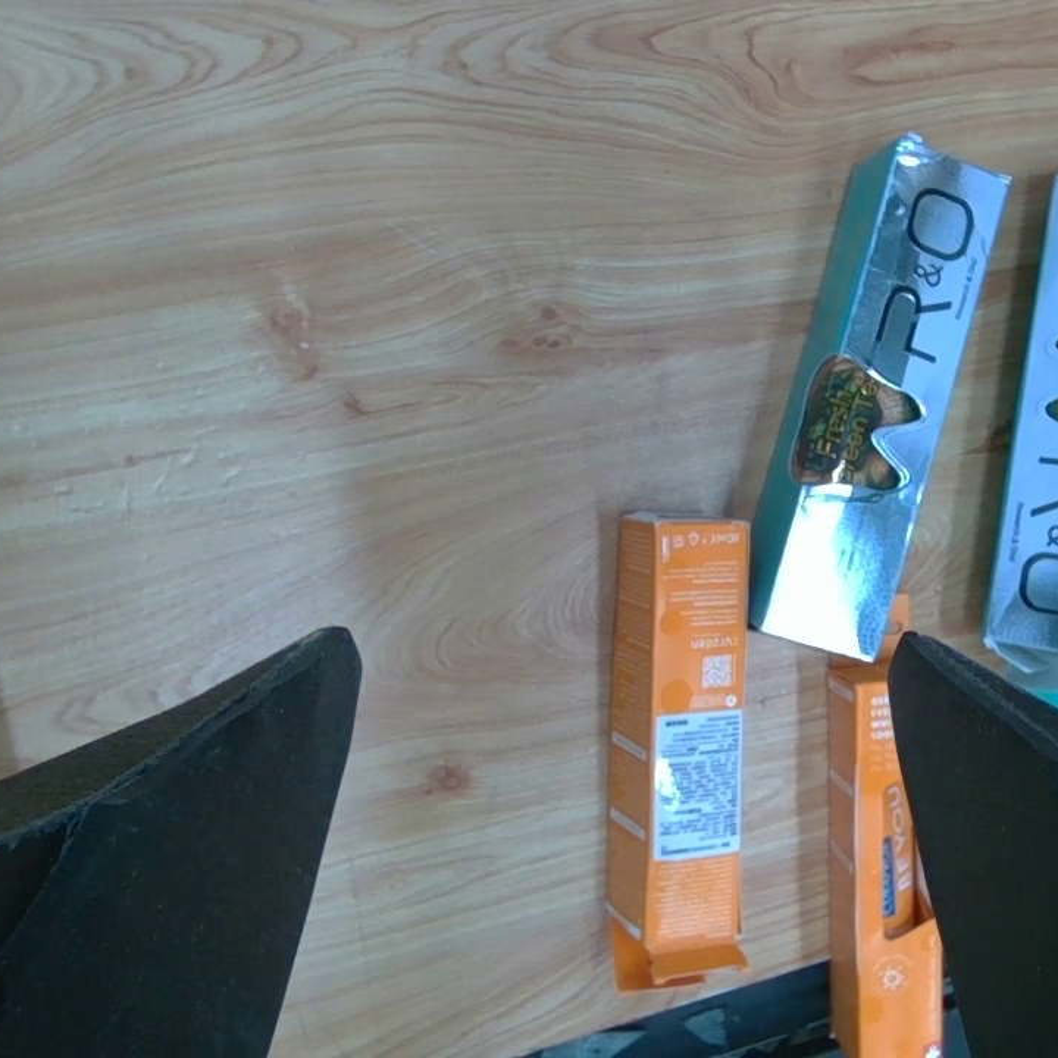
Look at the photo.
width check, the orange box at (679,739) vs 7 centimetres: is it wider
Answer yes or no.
no
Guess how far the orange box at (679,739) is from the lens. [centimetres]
The distance from the camera to the orange box at (679,739) is 34.1 centimetres.
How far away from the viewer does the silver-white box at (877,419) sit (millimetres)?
Along the camera's viewing axis, the silver-white box at (877,419) is 344 millimetres out.
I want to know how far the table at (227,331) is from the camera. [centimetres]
From the viewpoint of this photo, the table at (227,331) is 32.7 centimetres away.
